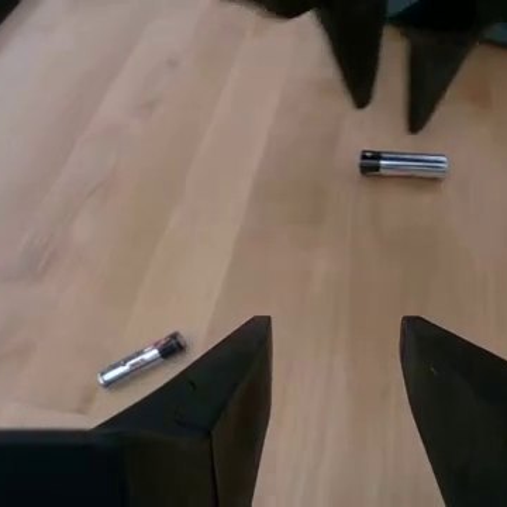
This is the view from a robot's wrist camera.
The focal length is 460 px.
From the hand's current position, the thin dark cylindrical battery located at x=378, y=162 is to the right.
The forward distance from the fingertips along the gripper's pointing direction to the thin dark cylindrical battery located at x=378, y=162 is 6.8 in.
